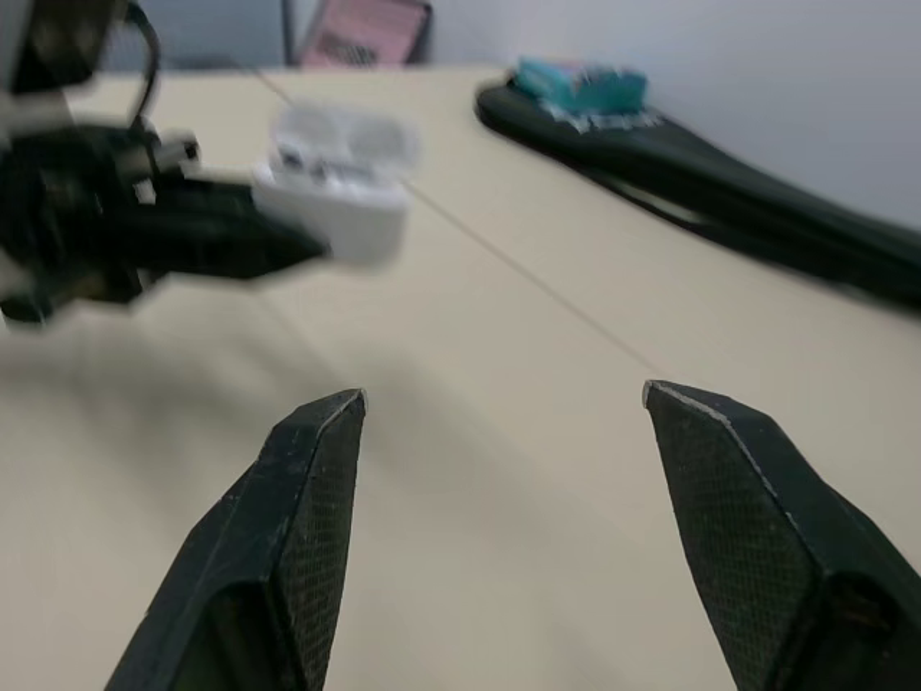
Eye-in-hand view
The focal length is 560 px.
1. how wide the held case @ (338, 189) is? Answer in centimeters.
approximately 5.0cm
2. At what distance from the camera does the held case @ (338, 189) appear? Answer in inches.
approximately 6.7in
